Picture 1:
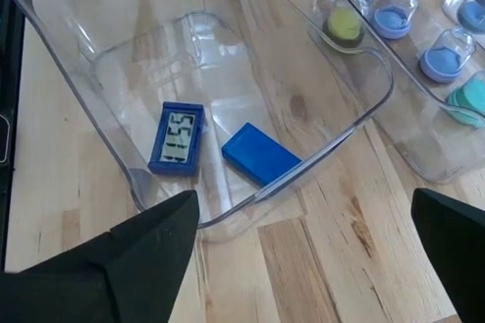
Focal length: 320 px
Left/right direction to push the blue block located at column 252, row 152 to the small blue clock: left.
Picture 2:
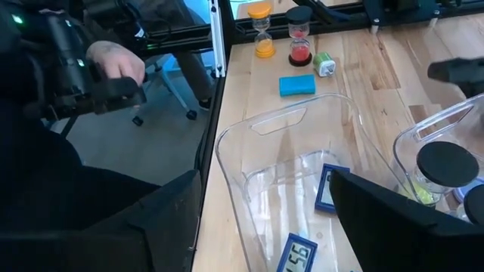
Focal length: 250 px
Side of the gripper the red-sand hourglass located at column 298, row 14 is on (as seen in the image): right
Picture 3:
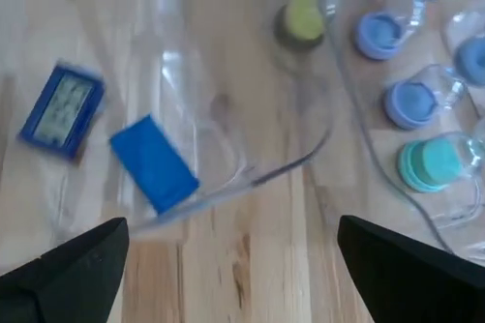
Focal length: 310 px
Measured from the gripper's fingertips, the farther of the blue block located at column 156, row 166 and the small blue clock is the small blue clock.
